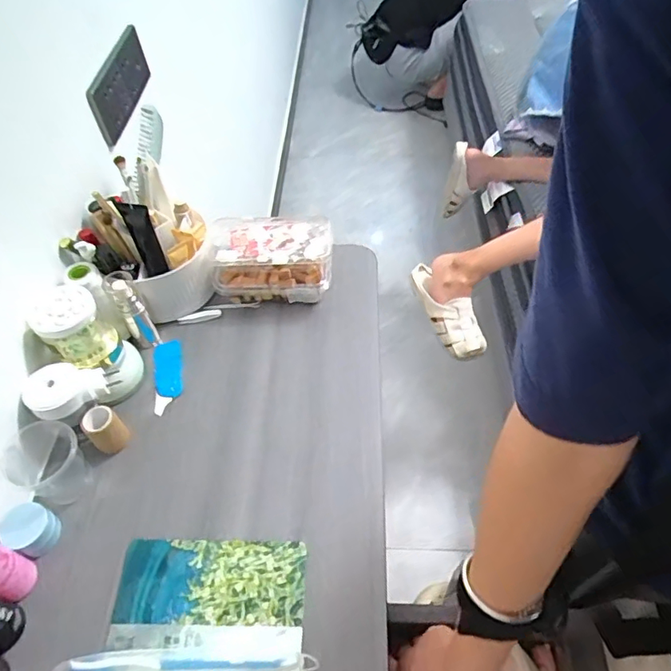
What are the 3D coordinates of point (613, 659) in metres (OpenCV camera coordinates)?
(0.253, 0.295, 0.470)

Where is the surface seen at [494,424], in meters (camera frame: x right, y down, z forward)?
(0.440, 0.246, 1.428)

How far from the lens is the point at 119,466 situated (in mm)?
545

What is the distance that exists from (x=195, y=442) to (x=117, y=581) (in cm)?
15.0

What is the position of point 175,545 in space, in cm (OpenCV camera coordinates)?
(-15.1, 19.9, 48.9)

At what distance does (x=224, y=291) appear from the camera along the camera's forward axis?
64.1 cm

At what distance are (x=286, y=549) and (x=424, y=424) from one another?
3.242ft

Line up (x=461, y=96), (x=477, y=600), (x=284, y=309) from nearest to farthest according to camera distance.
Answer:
(x=477, y=600) < (x=284, y=309) < (x=461, y=96)

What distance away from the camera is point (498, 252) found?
1.006m

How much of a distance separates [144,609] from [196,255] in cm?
37.0

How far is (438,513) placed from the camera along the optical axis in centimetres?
125.8

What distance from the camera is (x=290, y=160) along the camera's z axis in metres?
2.185

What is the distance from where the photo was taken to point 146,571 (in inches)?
18.75

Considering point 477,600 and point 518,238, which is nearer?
point 477,600

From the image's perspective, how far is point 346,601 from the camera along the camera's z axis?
45.6 centimetres

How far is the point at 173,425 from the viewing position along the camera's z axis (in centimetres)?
57.6

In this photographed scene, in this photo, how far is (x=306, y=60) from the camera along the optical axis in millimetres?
2589

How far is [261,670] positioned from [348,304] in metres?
0.412

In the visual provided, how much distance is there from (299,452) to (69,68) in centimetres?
68.7

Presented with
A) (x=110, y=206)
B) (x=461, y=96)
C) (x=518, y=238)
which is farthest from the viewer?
(x=461, y=96)

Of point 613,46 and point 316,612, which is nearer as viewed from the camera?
point 613,46

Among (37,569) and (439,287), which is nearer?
(37,569)

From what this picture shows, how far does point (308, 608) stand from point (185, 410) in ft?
0.825
